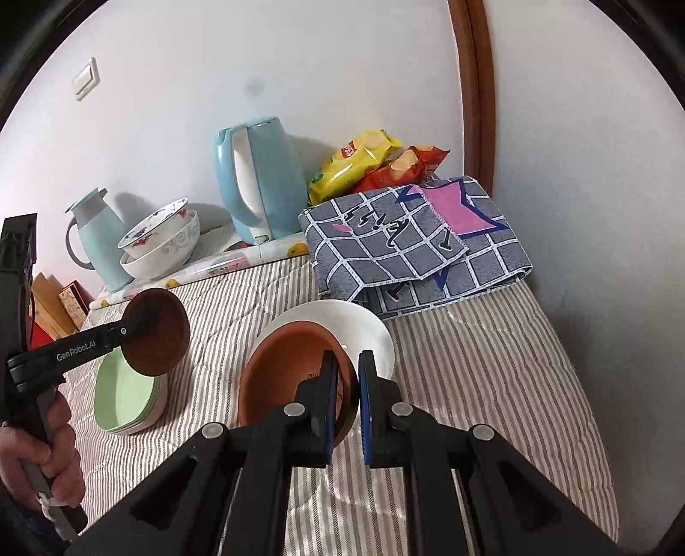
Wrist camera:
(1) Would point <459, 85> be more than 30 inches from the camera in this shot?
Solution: Nope.
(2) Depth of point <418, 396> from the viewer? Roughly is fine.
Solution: About 0.23 metres.
